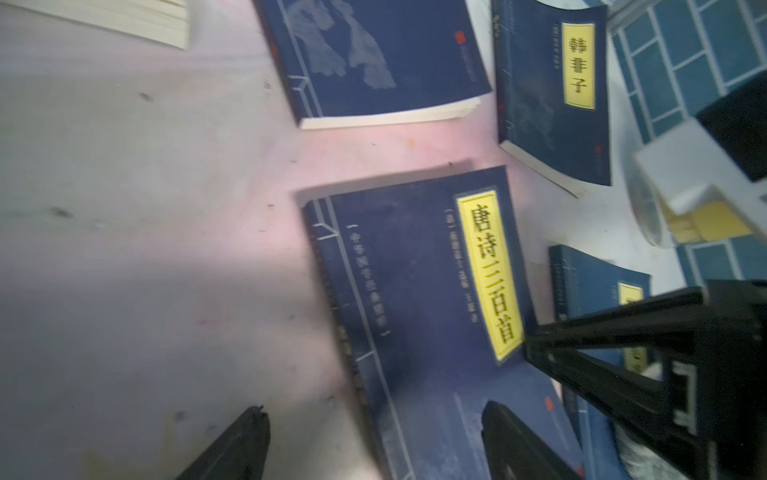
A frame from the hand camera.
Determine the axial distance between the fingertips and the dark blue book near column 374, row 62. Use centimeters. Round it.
11 cm
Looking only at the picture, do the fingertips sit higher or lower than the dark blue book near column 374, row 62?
lower
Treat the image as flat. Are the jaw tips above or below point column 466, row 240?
below
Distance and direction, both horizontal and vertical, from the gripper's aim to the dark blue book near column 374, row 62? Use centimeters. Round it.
left 0 cm / up 11 cm
